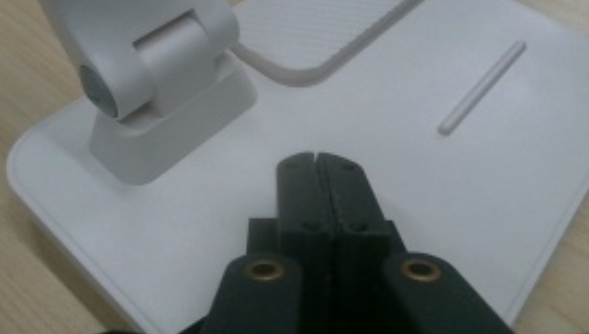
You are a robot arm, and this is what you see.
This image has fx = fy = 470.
The estimated distance from point (x=190, y=101) to the hinge at (x=158, y=75) is 1.4 cm.
The estimated distance from point (x=286, y=118) to point (x=247, y=175) is 2.2 cm.
The estimated distance from point (x=97, y=97) to point (x=94, y=300) is 5.0 cm.
The estimated distance from point (x=112, y=156) to point (x=472, y=230) is 9.1 cm.
Of the hinge at (x=158, y=75) and point (x=286, y=118), the shallower in depth is the hinge at (x=158, y=75).
Point (x=190, y=101) lies at roughly 12.0 cm from the camera.
Seen from the camera, point (x=472, y=230) lies at a depth of 11.9 cm.
Seen from the camera, point (x=247, y=175) lies at a depth of 12.3 cm.
